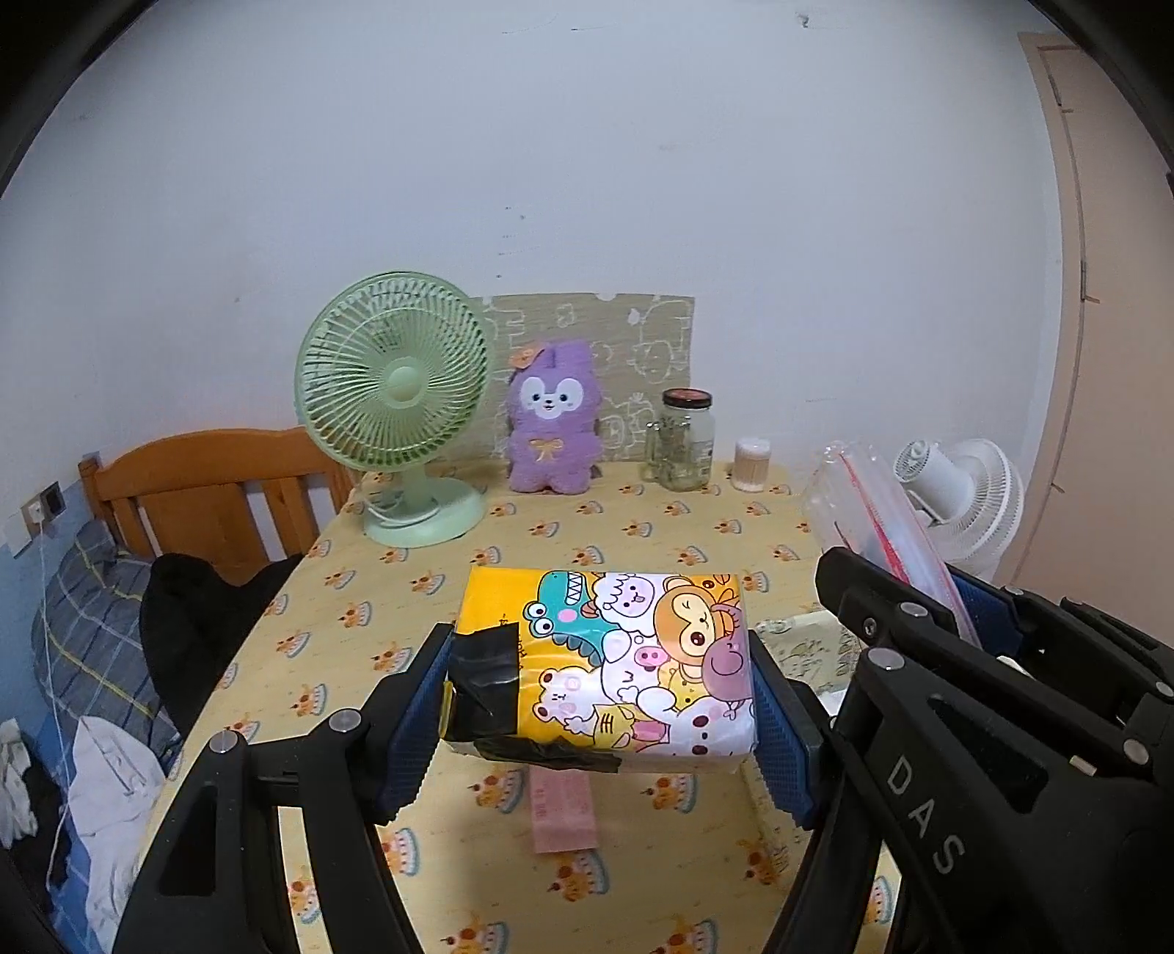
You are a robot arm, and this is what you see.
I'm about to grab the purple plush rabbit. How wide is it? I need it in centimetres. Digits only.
13.1

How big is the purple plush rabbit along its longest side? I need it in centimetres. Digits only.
22.5

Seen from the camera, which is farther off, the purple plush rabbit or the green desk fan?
purple plush rabbit

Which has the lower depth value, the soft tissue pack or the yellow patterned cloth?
soft tissue pack

